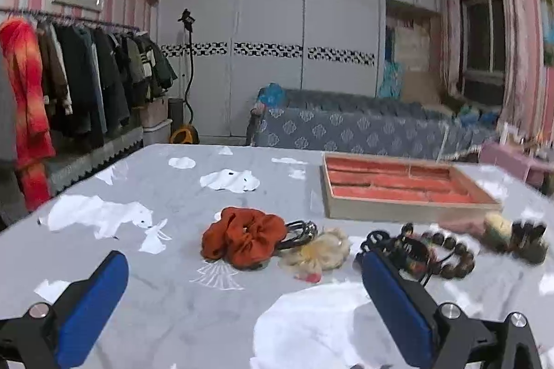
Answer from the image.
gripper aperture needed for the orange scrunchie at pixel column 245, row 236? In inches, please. 3.1
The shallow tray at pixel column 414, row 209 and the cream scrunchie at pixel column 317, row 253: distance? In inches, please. 7.7
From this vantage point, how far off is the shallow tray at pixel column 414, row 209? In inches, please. 14.7
